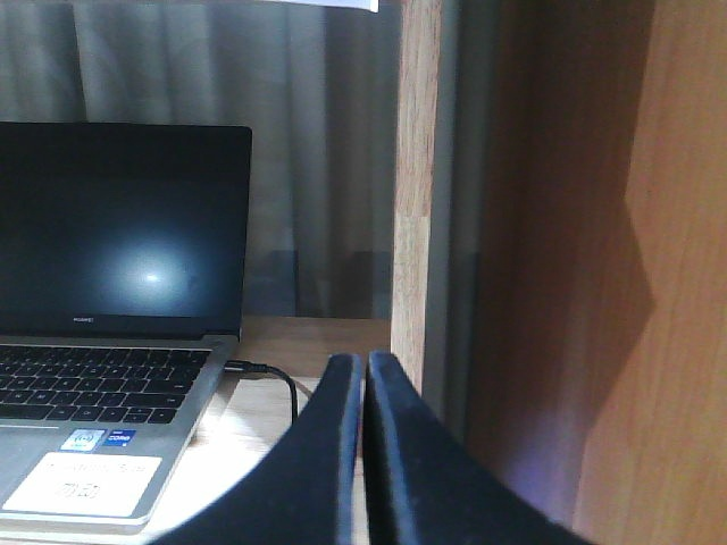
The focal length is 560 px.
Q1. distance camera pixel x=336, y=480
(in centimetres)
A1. 7.2cm

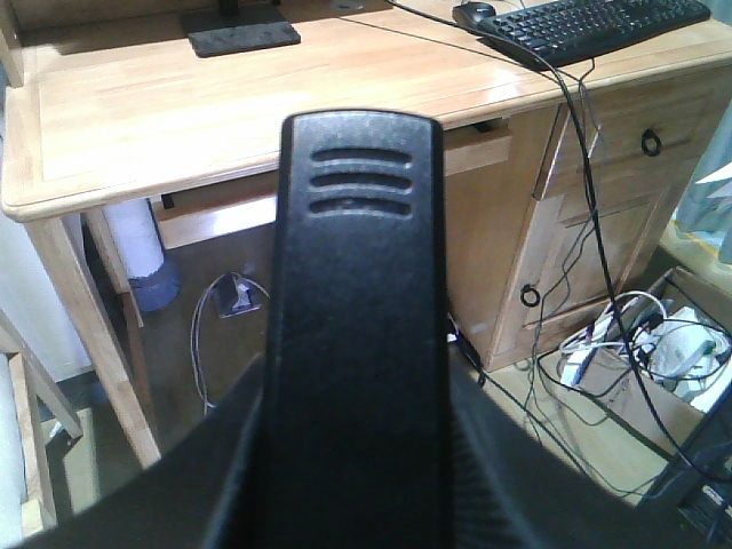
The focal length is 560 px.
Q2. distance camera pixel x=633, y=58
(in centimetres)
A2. 89.2cm

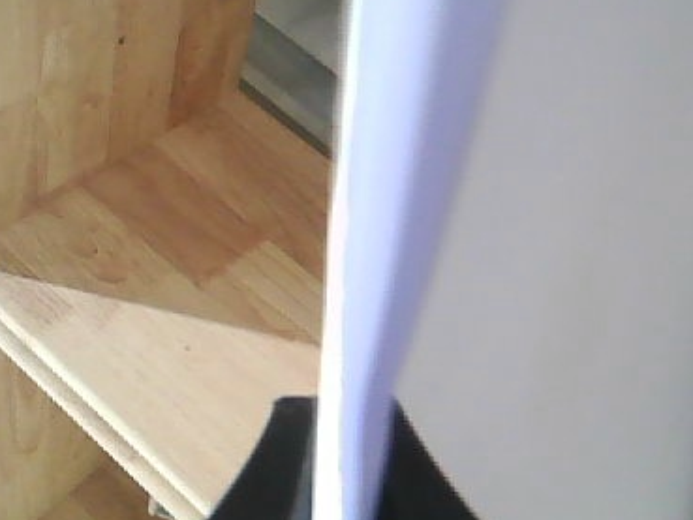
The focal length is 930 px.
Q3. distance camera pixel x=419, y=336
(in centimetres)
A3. 15.8cm

